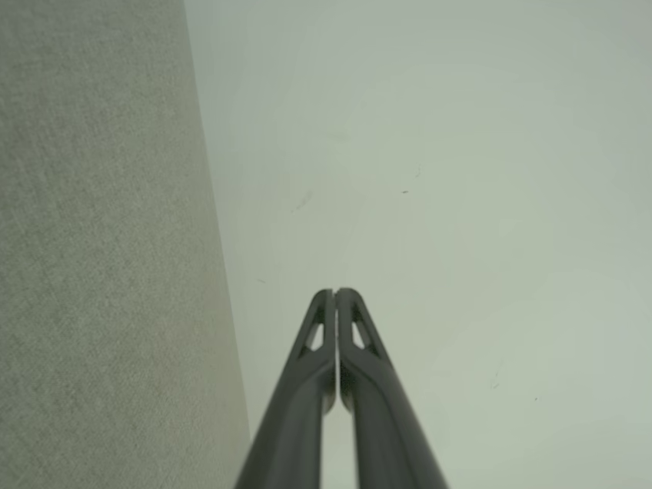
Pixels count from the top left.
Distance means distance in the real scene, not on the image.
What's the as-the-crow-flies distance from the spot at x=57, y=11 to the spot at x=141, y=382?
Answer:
Around 8 inches.
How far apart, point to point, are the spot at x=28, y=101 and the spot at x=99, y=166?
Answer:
Around 2 inches.
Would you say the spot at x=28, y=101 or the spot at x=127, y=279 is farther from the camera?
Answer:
The spot at x=127, y=279.
